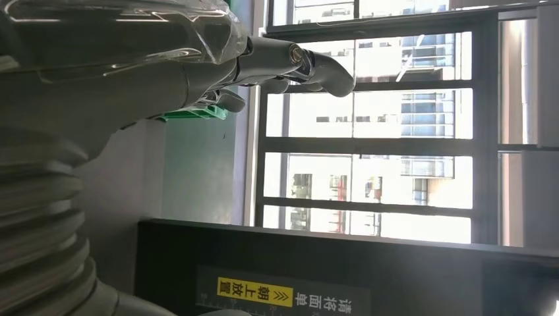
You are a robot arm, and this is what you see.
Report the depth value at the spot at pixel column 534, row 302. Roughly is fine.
Depth: 26 centimetres.

